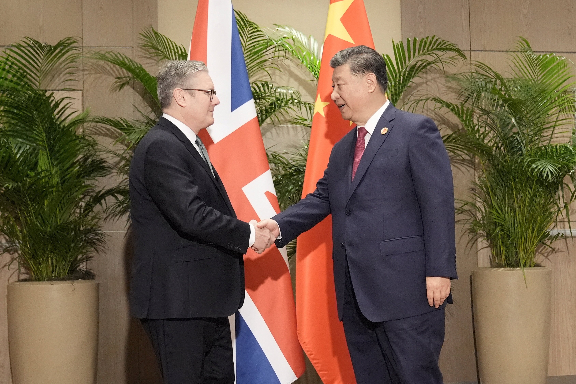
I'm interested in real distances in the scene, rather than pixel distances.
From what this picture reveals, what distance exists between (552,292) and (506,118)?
143cm

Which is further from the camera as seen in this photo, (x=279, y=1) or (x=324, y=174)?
(x=279, y=1)

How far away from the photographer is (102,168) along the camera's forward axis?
3389 mm

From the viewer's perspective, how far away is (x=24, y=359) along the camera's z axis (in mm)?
2938

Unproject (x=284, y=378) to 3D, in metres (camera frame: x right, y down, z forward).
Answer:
(-0.02, 0.97, 2.78)

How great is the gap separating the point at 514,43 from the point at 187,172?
9.97 feet

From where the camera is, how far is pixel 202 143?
256 cm

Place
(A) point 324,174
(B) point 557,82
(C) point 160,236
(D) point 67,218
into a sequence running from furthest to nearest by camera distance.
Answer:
(B) point 557,82, (D) point 67,218, (A) point 324,174, (C) point 160,236

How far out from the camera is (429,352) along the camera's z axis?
1993mm

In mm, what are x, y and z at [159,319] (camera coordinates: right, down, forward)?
(-463, 458, 1925)

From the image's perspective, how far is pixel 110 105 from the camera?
3617mm

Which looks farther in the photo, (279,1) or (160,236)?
(279,1)

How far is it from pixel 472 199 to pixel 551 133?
69 cm

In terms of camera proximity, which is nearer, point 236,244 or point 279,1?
point 236,244

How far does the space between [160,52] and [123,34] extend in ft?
1.33

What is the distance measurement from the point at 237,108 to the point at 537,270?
2078mm

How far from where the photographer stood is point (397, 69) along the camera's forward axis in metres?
3.41

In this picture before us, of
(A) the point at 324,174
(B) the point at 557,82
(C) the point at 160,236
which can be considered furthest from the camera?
(B) the point at 557,82

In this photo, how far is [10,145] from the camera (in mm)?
3045

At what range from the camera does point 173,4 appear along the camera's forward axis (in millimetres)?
3734

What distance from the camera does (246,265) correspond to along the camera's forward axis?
2.78 metres

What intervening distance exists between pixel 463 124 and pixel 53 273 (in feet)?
9.27

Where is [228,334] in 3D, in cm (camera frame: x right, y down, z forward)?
(-25, 58, 220)
